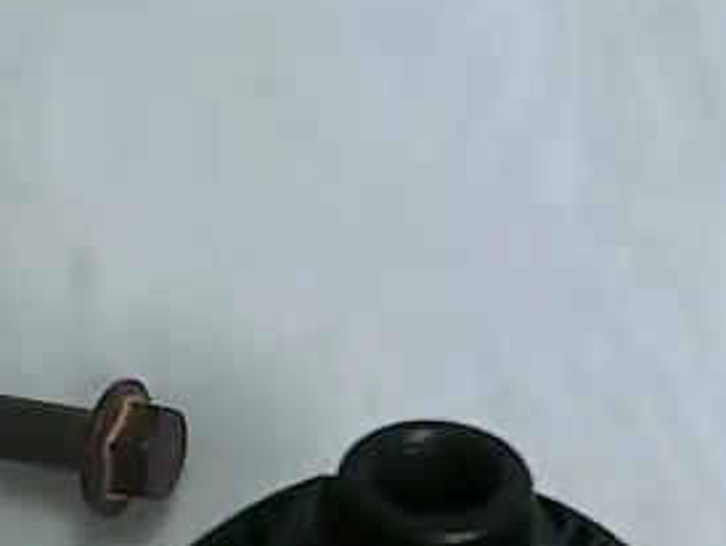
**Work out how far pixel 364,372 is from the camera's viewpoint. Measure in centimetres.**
Approximately 18.5 centimetres.

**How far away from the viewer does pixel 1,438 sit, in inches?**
Approximately 7.1 inches.

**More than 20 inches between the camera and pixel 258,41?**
No.

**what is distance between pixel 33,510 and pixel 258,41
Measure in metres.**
Approximately 0.082 metres.

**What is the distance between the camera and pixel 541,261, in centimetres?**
Approximately 18.4 centimetres.

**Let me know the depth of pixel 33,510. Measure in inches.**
Approximately 7.4 inches.

